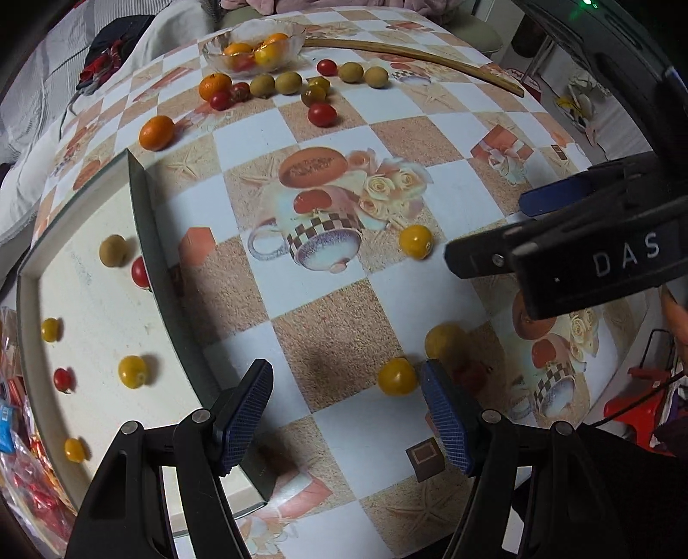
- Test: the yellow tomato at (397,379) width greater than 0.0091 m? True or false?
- True
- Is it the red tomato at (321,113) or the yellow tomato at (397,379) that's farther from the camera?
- The red tomato
